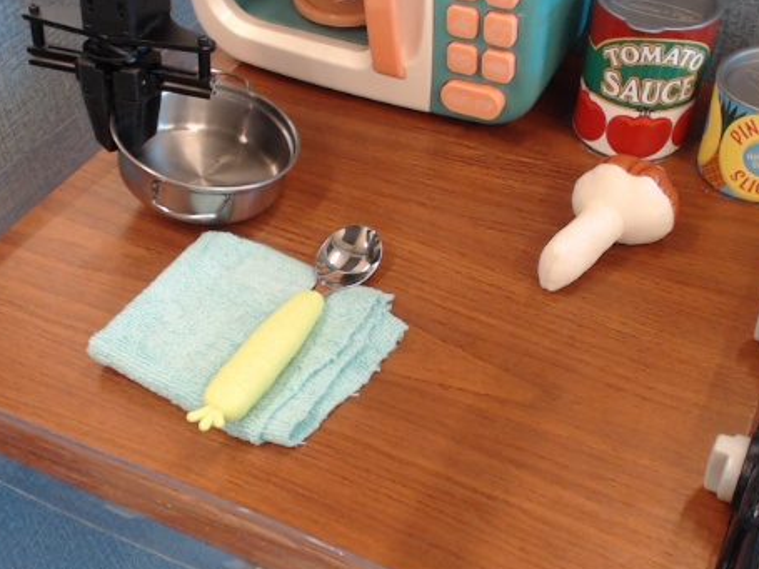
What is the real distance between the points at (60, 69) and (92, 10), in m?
0.05
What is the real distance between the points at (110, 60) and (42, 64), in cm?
3.9
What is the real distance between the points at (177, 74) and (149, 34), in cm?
2.3
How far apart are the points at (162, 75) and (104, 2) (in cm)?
4.4
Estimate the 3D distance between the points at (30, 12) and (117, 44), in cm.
5.5
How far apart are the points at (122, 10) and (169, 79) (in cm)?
4.0
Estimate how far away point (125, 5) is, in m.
0.49
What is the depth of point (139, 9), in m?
0.50
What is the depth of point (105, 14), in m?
0.50
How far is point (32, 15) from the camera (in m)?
0.52
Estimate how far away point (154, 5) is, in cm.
51.7
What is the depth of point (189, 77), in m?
0.52
